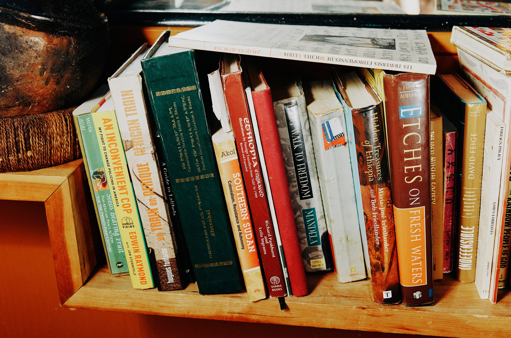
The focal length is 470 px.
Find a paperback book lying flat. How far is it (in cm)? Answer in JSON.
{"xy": [316, 44], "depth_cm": 57.4}
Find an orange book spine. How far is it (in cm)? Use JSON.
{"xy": [239, 213], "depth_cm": 59.2}
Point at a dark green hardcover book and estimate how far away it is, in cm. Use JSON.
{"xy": [190, 164], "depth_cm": 57.7}
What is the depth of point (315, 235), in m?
0.64
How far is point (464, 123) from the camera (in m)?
0.57
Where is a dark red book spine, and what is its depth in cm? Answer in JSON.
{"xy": [254, 181], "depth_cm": 57.5}
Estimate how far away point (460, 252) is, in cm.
62.1
